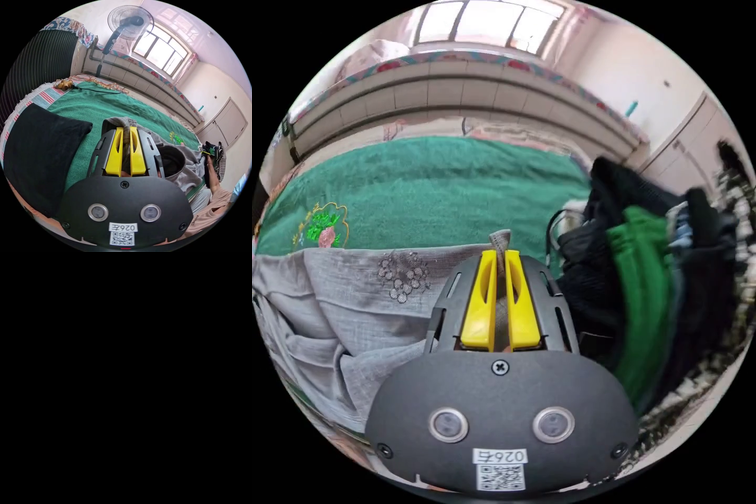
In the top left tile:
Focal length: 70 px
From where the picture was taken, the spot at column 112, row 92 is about 59 centimetres away.
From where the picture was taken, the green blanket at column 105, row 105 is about 49 centimetres away.
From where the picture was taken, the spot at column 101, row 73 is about 110 centimetres away.
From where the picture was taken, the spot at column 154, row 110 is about 72 centimetres away.
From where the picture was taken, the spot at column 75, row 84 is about 46 centimetres away.
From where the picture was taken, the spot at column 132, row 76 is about 117 centimetres away.
